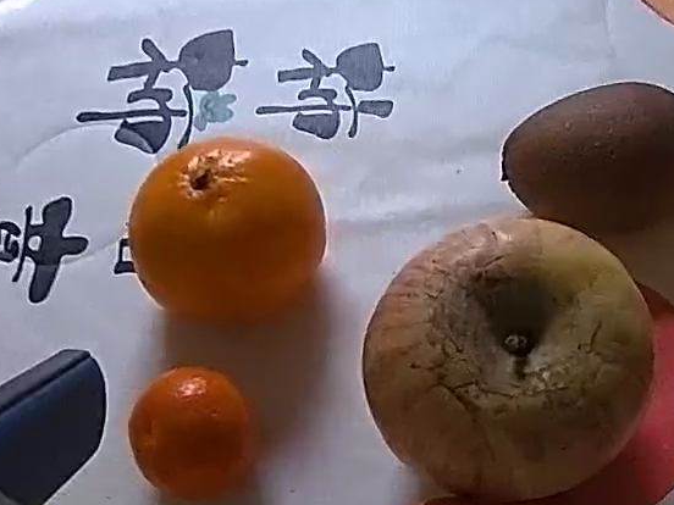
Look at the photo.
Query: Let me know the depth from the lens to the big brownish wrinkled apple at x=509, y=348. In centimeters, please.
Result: Its depth is about 20.7 cm.
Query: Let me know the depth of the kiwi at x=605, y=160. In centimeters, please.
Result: Its depth is about 27.5 cm.
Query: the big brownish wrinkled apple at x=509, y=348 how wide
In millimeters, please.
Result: About 69 mm.
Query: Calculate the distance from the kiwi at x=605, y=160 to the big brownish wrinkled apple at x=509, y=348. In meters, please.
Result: Estimated: 0.089 m.
